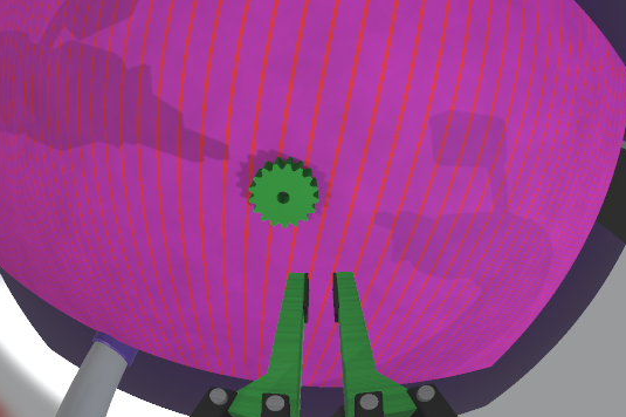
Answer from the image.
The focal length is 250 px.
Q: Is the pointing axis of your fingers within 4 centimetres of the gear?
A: yes
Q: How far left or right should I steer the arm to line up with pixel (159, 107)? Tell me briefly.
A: Just about 12.5 centimetres left.
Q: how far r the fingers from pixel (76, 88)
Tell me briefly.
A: Around 26.9 centimetres, I'd say.
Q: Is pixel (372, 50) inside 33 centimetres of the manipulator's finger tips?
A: yes
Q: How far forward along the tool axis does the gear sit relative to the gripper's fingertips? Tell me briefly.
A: Around 8.1 centimetres to go.
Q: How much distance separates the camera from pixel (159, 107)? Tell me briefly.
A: 16.5 centimetres from the camera.
